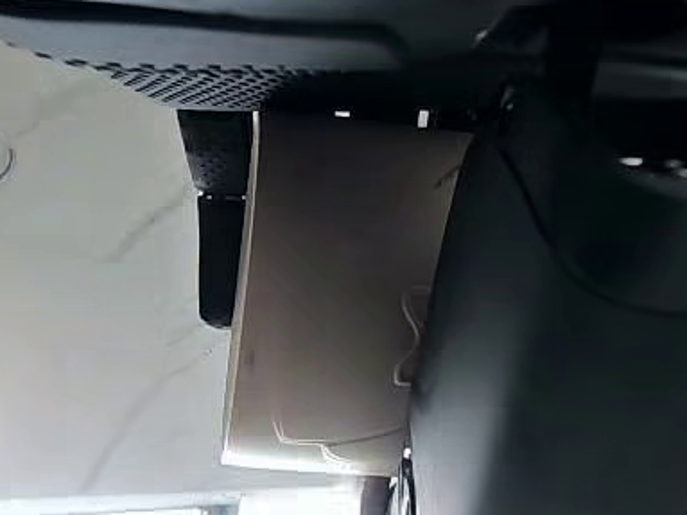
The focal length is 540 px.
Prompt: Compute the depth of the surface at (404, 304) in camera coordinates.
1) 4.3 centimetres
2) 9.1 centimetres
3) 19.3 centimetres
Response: 2

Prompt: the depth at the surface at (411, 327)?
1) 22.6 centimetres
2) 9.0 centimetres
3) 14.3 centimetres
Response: 2

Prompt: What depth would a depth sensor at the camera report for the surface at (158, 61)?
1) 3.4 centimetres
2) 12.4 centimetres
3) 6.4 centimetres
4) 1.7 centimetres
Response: 3

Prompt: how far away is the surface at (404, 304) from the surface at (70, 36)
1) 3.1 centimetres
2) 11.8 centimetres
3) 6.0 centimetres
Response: 3

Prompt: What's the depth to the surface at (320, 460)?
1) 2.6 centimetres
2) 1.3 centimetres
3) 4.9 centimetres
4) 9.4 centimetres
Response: 4

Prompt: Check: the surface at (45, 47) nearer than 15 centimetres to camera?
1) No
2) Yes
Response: 2

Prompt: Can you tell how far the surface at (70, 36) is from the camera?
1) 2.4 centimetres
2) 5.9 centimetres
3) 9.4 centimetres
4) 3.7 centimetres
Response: 2

